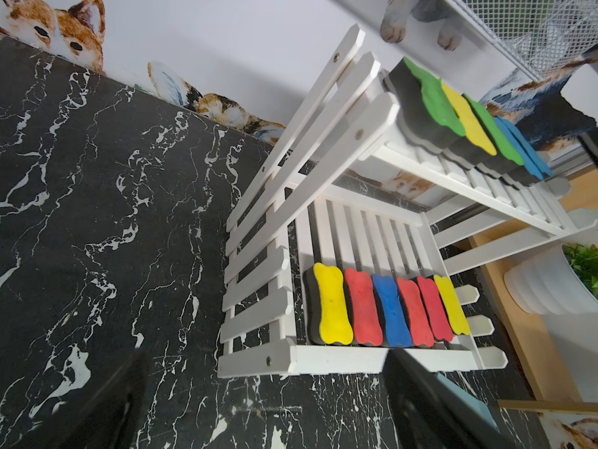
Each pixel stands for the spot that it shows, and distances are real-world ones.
From pixel <412, 102> to pixel <508, 78> it is 50.5 cm.
From pixel <353, 284> to pixel <429, 76> it is 17.6 cm.
From pixel <416, 396> to pixel <388, 101> it is 12.9 cm.
The distance between the camera and pixel <353, 284> comes out to 26.4 cm.
Checking pixel <508, 78> against pixel <234, 58>, the one with less depth is pixel <234, 58>.
The camera sees pixel <416, 396> at a depth of 8.3 cm.
Checking pixel <412, 102> against pixel <429, 76>, the farther from the camera turns out to be pixel <429, 76>.
The scene depth at pixel <388, 101> is 14.5 cm.
